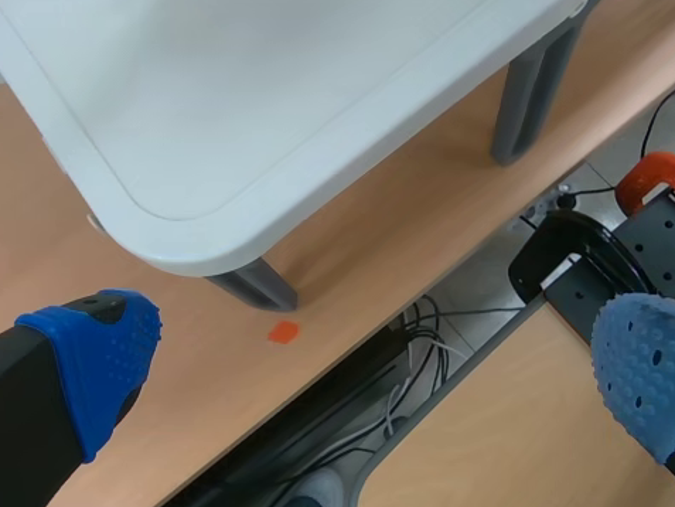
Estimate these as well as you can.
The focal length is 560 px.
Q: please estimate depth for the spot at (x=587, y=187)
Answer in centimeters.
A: About 116 centimeters.
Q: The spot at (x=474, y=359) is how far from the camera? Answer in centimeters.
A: About 45 centimeters.
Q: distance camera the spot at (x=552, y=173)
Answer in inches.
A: About 19 inches.
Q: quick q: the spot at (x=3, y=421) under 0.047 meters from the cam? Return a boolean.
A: False
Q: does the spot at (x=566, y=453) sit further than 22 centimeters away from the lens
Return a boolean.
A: True
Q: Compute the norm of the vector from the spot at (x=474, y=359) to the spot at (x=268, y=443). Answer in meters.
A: About 0.27 meters.
